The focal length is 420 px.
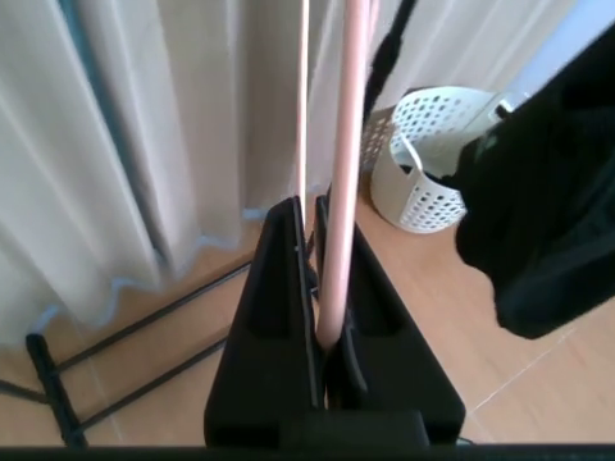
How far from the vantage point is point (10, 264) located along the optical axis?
845 millimetres

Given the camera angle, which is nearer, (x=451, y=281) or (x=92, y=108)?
(x=92, y=108)

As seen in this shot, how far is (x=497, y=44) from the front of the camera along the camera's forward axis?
128.9 cm

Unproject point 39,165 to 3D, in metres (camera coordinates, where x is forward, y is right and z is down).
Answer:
(0.675, -0.455, -0.110)

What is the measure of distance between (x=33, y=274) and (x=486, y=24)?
1.29 m

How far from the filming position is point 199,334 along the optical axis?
3.886 feet

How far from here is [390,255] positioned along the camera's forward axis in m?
1.41

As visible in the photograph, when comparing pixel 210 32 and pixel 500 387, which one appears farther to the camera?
pixel 500 387

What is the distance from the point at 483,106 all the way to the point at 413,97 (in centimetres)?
23.2

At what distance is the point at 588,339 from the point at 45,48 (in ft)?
5.23

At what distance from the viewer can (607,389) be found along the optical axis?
130.1cm

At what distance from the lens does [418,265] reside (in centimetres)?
140.7

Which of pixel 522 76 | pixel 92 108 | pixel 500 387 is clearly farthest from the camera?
pixel 522 76

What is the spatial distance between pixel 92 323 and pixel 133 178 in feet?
1.86

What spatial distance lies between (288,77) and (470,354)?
3.168 feet

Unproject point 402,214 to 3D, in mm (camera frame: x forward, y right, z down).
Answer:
(1358, 297, -51)

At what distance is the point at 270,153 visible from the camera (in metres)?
1.07

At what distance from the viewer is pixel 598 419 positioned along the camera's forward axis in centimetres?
125.4

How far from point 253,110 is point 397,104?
0.52m

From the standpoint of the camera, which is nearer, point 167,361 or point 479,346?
point 167,361

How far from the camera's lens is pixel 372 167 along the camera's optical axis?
1.55 metres

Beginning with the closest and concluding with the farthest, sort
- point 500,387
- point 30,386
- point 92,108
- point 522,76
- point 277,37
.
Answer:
1. point 92,108
2. point 277,37
3. point 30,386
4. point 500,387
5. point 522,76

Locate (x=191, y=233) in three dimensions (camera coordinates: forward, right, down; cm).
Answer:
(117.6, -33.3, 0.9)
